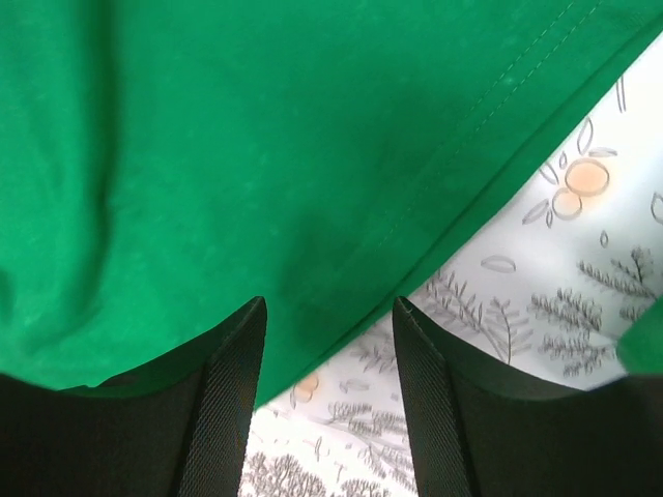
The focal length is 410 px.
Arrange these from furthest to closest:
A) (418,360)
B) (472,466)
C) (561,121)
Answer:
1. (561,121)
2. (418,360)
3. (472,466)

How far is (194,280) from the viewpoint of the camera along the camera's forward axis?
0.17m

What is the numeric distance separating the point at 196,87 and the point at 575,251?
14.2cm

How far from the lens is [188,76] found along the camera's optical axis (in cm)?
14.0

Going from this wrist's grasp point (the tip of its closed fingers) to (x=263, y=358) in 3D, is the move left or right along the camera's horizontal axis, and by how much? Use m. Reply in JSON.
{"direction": "left", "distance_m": 0.028}

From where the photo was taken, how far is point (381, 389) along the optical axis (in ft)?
0.56

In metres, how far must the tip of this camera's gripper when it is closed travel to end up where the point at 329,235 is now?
0.03

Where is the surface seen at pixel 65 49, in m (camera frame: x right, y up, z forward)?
(-0.091, 0.070, 0.138)

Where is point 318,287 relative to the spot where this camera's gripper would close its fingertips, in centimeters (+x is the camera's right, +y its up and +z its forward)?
(-0.4, 0.6, 1.1)

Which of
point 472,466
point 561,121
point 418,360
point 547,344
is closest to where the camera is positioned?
point 472,466

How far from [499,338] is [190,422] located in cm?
12.0

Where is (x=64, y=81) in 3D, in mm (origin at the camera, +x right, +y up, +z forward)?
(-94, 60, 141)

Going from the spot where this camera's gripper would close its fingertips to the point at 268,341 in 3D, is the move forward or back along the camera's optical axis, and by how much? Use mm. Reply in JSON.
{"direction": "forward", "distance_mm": 23}

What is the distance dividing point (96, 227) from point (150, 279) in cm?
3.0

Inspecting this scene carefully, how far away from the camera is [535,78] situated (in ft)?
0.41

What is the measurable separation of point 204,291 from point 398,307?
85 millimetres

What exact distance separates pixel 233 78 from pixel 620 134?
125mm

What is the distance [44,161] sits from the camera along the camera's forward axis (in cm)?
15.3

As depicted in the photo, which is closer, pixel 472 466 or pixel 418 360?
pixel 472 466

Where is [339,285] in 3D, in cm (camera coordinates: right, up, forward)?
(0.3, -1.2, 15.8)

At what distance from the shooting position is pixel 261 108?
0.457 feet

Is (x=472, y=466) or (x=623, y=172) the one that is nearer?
(x=472, y=466)

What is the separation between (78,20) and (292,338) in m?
0.14

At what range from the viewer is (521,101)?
0.414 feet

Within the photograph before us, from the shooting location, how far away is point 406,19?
12.7cm

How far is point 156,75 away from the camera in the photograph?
0.466 ft

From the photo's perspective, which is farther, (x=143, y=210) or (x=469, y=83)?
(x=143, y=210)
